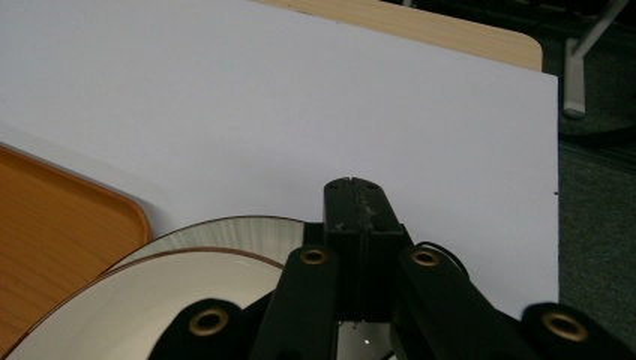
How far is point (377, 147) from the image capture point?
8.93 inches

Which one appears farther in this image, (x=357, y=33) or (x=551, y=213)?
(x=357, y=33)

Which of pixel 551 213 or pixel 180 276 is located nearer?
pixel 180 276

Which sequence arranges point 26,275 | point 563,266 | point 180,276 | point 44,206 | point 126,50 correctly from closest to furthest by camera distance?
1. point 180,276
2. point 26,275
3. point 44,206
4. point 126,50
5. point 563,266

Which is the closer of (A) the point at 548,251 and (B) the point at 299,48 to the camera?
(A) the point at 548,251

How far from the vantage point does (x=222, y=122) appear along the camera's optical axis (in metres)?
0.237

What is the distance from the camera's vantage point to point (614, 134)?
1.090m

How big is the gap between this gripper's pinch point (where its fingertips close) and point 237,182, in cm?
11.3

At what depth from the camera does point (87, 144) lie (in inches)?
8.80

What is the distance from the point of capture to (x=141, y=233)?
7.18 inches

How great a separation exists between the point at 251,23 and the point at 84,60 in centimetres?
14.7

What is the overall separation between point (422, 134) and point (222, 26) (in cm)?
21.1

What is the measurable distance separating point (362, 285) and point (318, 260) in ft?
0.053

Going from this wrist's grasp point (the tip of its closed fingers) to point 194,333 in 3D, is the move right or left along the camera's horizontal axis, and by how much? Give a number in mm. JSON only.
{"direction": "left", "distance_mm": 30}

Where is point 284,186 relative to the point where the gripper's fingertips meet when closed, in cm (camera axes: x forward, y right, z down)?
(9.4, -3.0, -0.2)

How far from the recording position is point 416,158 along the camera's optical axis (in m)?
0.223

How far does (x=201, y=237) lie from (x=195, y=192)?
0.177 ft

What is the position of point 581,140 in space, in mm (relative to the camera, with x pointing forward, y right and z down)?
(1156, 942, -141)

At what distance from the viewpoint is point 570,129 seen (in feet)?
3.980

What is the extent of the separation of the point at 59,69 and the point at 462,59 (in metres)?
0.343

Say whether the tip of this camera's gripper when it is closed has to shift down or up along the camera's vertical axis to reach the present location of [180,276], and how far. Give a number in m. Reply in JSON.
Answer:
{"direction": "down", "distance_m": 0.026}

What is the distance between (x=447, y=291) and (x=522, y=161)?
0.670 feet

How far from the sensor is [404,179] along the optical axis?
0.213 m

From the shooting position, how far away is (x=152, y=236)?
17.9cm

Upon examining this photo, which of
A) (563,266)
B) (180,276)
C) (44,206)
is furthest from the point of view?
(563,266)

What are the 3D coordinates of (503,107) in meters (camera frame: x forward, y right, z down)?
(0.254, 0.146, -0.057)

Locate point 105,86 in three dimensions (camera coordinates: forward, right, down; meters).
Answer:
(0.257, -0.168, -0.074)
